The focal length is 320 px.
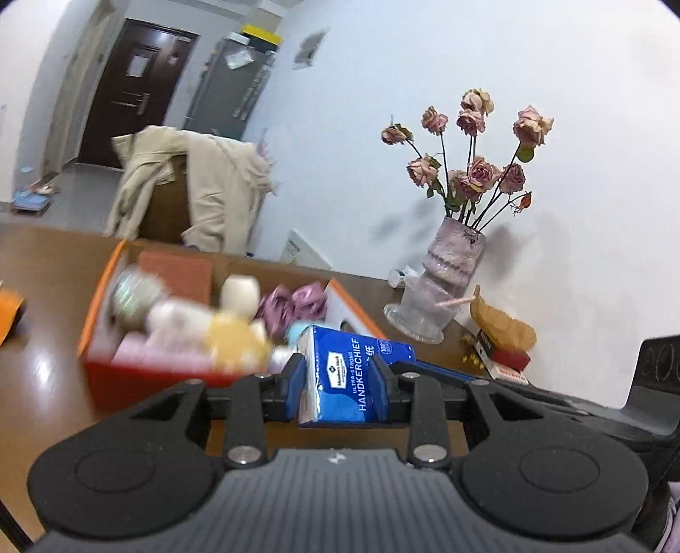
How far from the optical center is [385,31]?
1.198 meters

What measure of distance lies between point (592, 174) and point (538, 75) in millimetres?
359

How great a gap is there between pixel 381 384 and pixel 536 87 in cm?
97.0

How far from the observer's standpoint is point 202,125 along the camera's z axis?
2.424 meters

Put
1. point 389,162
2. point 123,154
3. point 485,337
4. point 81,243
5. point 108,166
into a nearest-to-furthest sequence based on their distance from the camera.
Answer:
point 81,243 < point 485,337 < point 123,154 < point 389,162 < point 108,166

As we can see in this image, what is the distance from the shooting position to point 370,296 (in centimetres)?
72.7

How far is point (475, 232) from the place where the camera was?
708 millimetres

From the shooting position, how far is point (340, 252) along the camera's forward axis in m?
1.289

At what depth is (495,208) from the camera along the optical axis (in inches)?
30.21

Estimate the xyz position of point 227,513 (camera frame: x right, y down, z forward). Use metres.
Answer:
(-0.019, 0.038, 0.040)

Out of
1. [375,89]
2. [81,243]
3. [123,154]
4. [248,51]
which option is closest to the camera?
[81,243]

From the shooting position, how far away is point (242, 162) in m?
1.004

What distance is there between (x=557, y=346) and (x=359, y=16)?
6.356ft

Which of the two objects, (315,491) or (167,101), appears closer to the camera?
(315,491)

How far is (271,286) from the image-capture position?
0.467 meters

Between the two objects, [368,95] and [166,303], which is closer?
[166,303]

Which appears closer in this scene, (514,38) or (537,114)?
(537,114)

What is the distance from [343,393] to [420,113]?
3.738 feet

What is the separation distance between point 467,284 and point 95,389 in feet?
2.604

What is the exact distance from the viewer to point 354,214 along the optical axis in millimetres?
1250

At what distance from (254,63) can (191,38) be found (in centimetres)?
188.0

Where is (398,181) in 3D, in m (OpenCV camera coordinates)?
(0.207, -0.361, 1.072)

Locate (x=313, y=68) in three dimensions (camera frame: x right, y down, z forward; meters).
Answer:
(-0.169, -1.401, 1.728)
